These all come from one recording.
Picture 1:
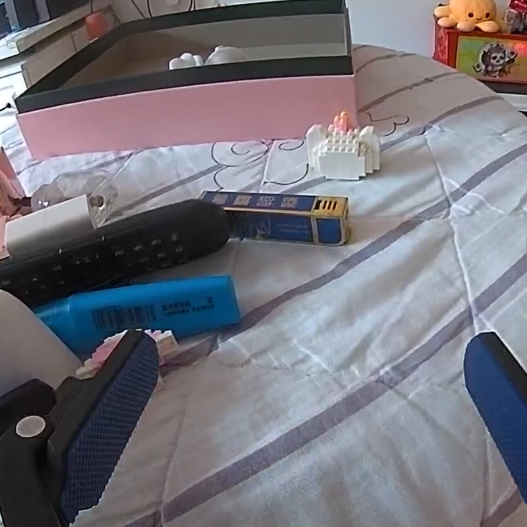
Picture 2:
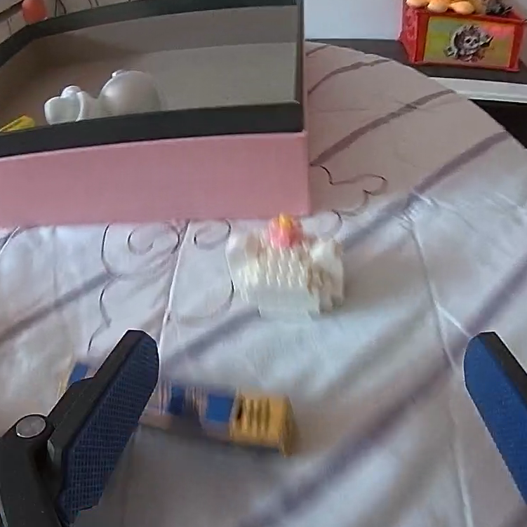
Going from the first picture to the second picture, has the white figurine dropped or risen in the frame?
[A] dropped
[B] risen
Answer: A
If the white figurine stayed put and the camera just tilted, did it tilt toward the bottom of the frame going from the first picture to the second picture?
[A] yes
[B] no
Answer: B
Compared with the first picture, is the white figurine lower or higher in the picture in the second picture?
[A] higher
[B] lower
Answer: B
